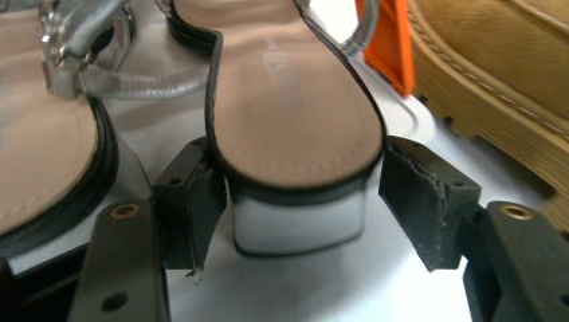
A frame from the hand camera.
is the orange post @ (x=385, y=40) further away than 300 millimeters from cam
No.
Which is the more faraway one, the spot at (x=440, y=97) or the spot at (x=365, y=254)?
The spot at (x=440, y=97).
I'm trying to tell which is farther from the camera, the spot at (x=236, y=256) or the spot at (x=392, y=98).
The spot at (x=392, y=98).
What's the distance between the spot at (x=440, y=97) and the orange post @ (x=385, y=40)?
Approx. 43 millimeters.
Say which is nearer to the lens: the spot at (x=475, y=27) or the spot at (x=129, y=62).
The spot at (x=475, y=27).
Let me know the depth of the spot at (x=297, y=267).
Approx. 121 millimeters.
Find the distance between the spot at (x=236, y=256) and the spot at (x=129, y=62).
Approx. 139 millimeters.
